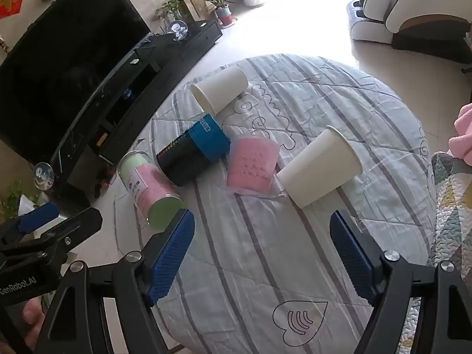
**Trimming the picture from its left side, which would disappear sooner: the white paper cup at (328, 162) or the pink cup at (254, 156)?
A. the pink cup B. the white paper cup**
A. the pink cup

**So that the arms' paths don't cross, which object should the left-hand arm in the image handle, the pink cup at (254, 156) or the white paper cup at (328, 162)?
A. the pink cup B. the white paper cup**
A. the pink cup

